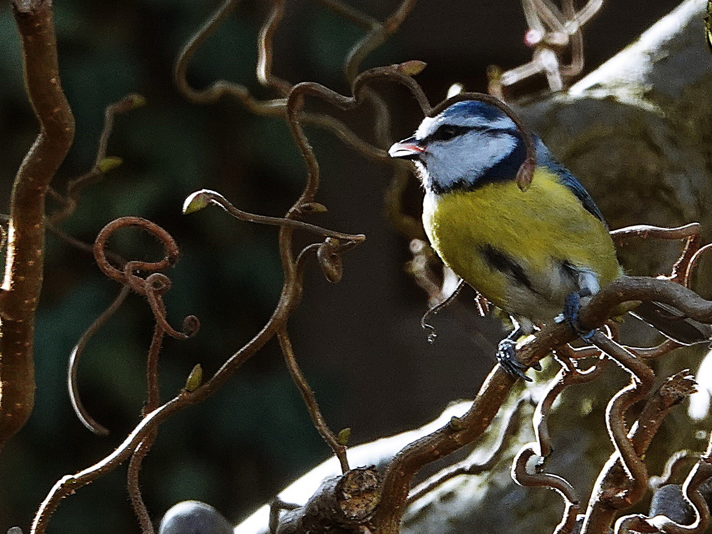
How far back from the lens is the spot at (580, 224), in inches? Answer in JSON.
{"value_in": 16.9}
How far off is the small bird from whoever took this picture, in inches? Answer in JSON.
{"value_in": 16.6}
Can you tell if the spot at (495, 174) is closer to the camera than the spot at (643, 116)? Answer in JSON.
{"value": true}
